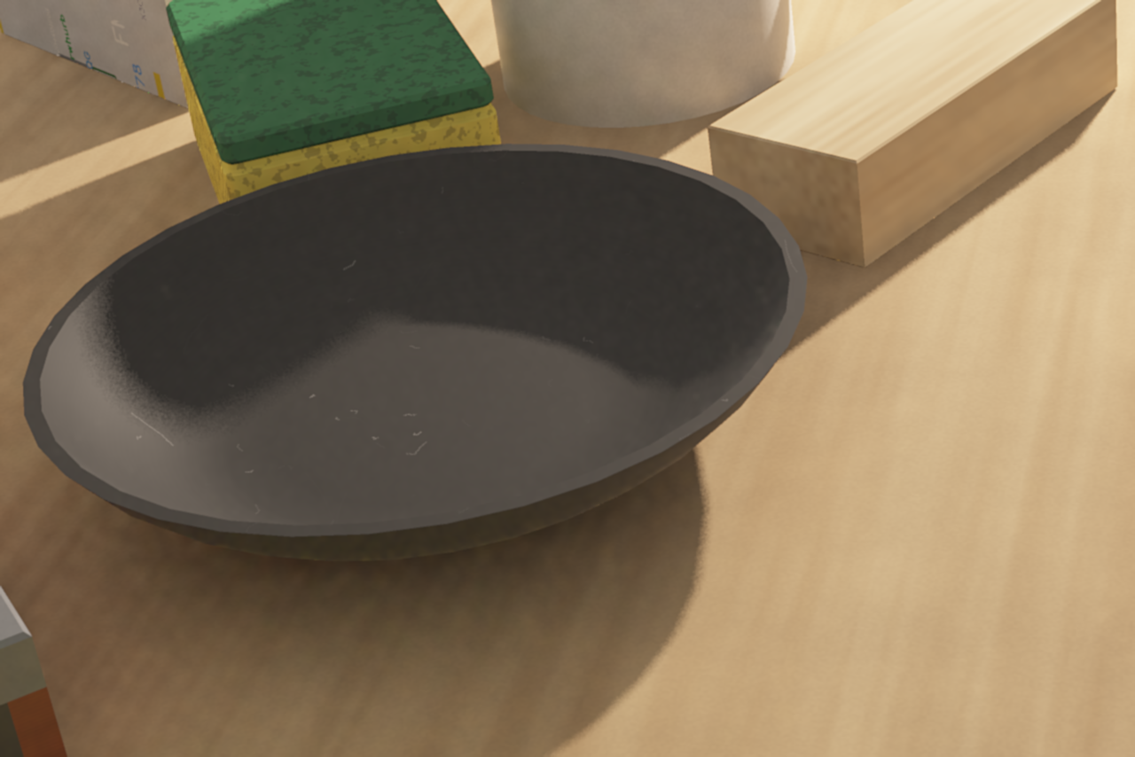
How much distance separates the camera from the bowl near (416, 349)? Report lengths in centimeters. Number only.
45.1

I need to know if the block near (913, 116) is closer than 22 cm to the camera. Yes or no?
no

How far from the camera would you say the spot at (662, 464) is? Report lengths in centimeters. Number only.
37.6

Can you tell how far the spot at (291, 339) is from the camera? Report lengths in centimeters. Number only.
45.8

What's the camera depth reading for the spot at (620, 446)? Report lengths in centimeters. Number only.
41.2

